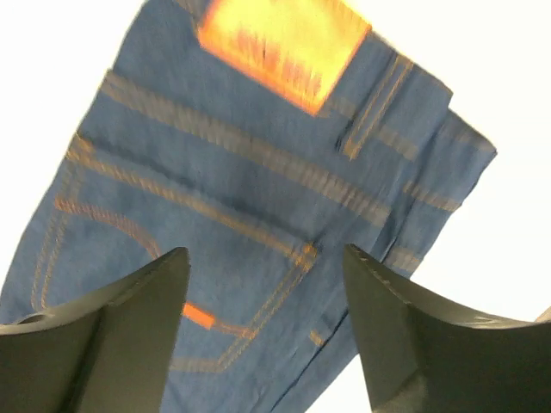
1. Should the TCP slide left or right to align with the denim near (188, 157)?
left
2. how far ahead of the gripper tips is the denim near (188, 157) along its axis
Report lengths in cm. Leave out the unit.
7.3
